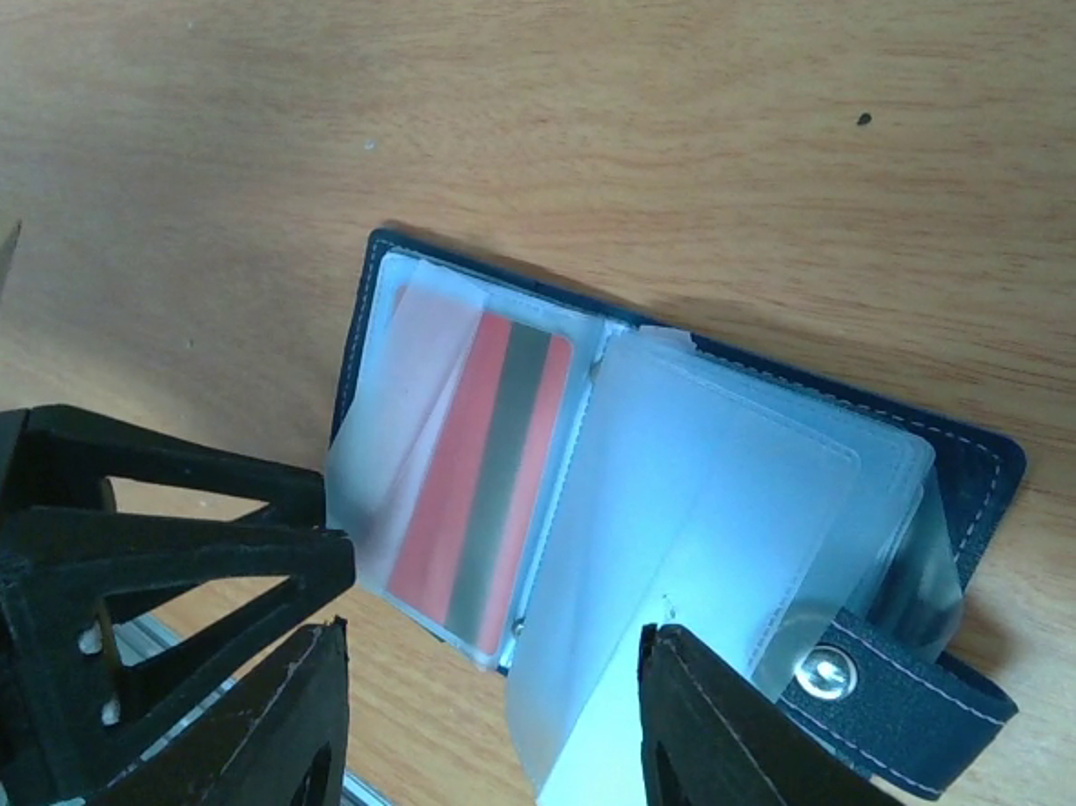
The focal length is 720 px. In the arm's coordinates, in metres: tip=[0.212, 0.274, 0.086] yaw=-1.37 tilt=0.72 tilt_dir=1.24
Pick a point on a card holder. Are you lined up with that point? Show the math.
Card holder: pixel (903, 695)
Going straight down, the gripper lands at: (657, 561)
Offset right in the picture ≈ 0.042 m
Offset up in the picture ≈ -0.017 m
Picture right, in the arm's axes = (cos(yaw), sin(yaw)) = (cos(-1.37), sin(-1.37)) = (0.199, -0.980)
Picture up, in the arm's axes = (-sin(yaw), cos(yaw)) = (0.980, 0.199)
Move = offset right × picture right + offset up × picture up = 0.042 × (0.199, -0.980) + (-0.017) × (0.980, 0.199) = (-0.008, -0.045) m
Target = tip + move = (0.212, 0.274) + (-0.008, -0.045) = (0.204, 0.229) m
Distance to move = √((-0.008)² + (-0.045)²) = 0.046 m
Lined up (within 0.02 m)? 0.046 ≥ 0.02, so no
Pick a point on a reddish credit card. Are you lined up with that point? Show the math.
Reddish credit card: pixel (459, 563)
Going straight down, the gripper lands at: (657, 561)
Offset right in the picture ≈ -0.061 m
Offset up in the picture ≈ -0.017 m
Picture right, in the arm's axes = (cos(yaw), sin(yaw)) = (cos(-1.37), sin(-1.37)) = (0.199, -0.980)
Picture up, in the arm's axes = (-sin(yaw), cos(yaw)) = (0.980, 0.199)
Move = offset right × picture right + offset up × picture up = -0.061 × (0.199, -0.980) + (-0.017) × (0.980, 0.199) = (-0.029, 0.056) m
Target = tip + move = (0.212, 0.274) + (-0.029, 0.056) = (0.183, 0.330) m
Distance to move = √((-0.029)² + 0.056²) = 0.063 m
Lined up (within 0.02 m)? 0.063 ≥ 0.02, so no
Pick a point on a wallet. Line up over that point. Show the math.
Wallet: pixel (563, 472)
Going straight down, the gripper lands at: (657, 561)
Offset right in the picture ≈ -0.031 m
Offset up in the picture ≈ 0.010 m
Picture right, in the arm's axes = (cos(yaw), sin(yaw)) = (cos(-1.37), sin(-1.37)) = (0.199, -0.980)
Picture up, in the arm's axes = (-sin(yaw), cos(yaw)) = (0.980, 0.199)
Move = offset right × picture right + offset up × picture up = -0.031 × (0.199, -0.980) + 0.010 × (0.980, 0.199) = (0.004, 0.032) m
Target = tip + move = (0.212, 0.274) + (0.004, 0.032) = (0.216, 0.306) m
Distance to move = √(0.004² + 0.032²) = 0.032 m
Lined up before the move (within 0.02 m)? 0.032 ≥ 0.02, so no
